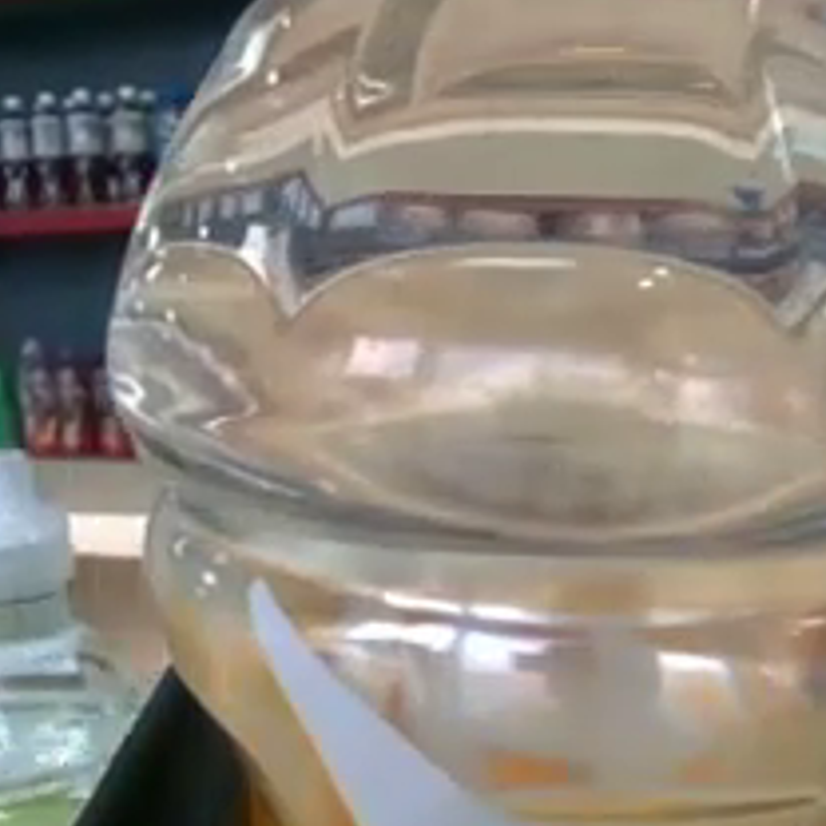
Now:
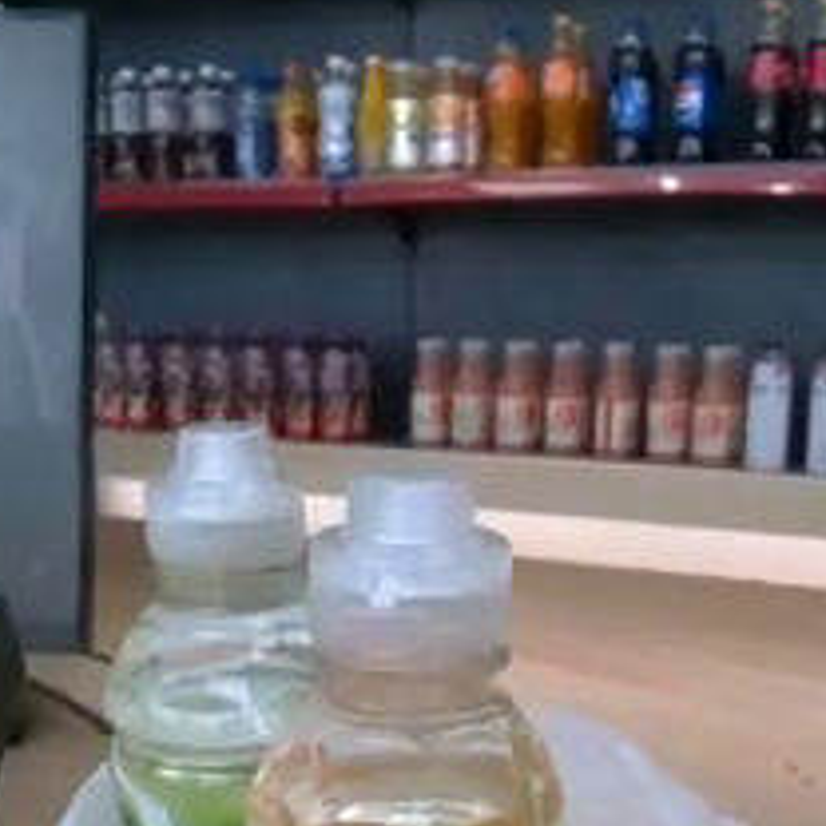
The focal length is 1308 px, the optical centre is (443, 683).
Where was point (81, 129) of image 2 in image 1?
out of view
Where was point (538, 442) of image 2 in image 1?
hidden
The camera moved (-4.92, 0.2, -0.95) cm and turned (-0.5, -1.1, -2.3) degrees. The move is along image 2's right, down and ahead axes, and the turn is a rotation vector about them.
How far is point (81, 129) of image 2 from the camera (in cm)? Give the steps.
Same point in image 1: out of view, so can't triangulate
Depth by eye ~ 57.2 cm
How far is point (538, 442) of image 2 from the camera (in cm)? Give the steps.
Same point in image 1: hidden, so can't triangulate
Depth by eye ~ 198.8 cm
